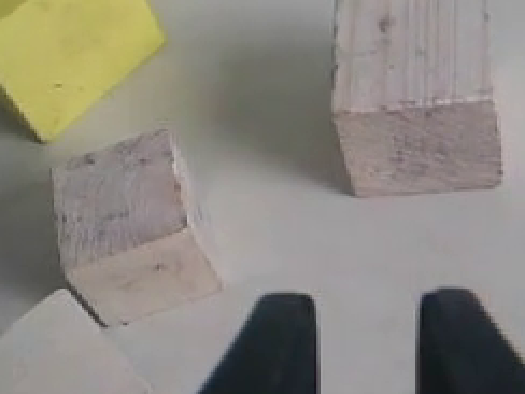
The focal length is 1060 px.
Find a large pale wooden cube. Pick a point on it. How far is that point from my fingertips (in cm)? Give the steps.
Where the fingertips would meet: at (367, 374), depth: about 12.0 cm
Large pale wooden cube: at (416, 121), depth: about 31.7 cm
Forward = object depth - fingertip depth = 31.7 - 12.0 = 19.7 cm
Right of the fingertips: about 1.7 cm
Down from the fingertips: about -2.0 cm
Straight-line distance = sqrt(forward^2 + right^2 + down^2) = sqrt(19.7^2 + 1.7^2 + (-2.0)^2) = 19.9 cm
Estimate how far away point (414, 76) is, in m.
0.316
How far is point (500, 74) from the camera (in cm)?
37.5
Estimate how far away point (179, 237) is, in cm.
31.4
